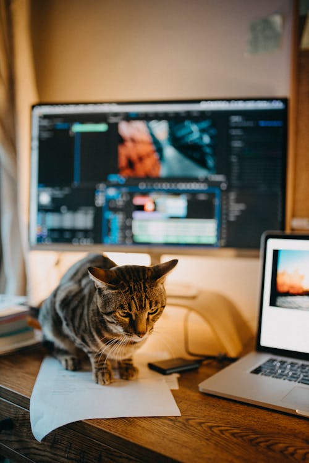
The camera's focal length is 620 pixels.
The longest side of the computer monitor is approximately 0.59 metres.
